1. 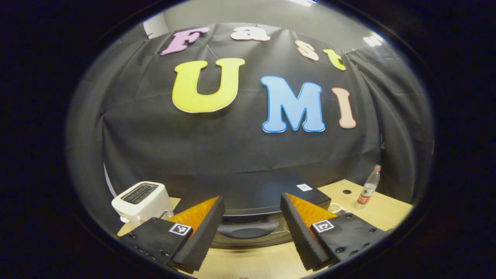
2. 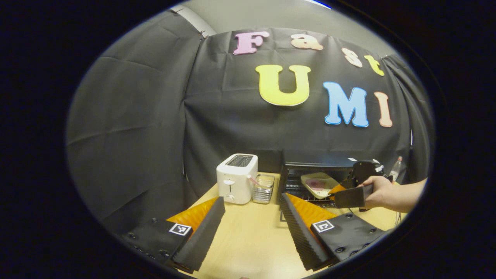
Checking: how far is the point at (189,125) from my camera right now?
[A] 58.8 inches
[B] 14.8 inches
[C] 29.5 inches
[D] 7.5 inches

C

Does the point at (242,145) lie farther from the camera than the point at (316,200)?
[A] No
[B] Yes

B

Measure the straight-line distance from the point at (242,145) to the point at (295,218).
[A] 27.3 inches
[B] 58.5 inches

A

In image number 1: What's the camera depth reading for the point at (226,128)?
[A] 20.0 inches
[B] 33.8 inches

A

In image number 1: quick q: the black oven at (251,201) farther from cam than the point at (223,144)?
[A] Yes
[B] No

B

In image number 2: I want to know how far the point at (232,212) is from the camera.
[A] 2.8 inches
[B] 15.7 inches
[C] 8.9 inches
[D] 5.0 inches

B

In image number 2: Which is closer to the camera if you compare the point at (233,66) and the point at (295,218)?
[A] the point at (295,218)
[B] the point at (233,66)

A

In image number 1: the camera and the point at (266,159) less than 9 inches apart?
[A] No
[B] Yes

A

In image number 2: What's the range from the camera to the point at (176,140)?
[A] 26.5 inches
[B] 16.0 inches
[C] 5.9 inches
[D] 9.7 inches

A

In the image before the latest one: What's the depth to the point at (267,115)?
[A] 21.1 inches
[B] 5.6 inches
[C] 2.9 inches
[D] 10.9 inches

A

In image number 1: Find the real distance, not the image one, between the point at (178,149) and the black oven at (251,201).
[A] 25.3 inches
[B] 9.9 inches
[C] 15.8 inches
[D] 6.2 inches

C

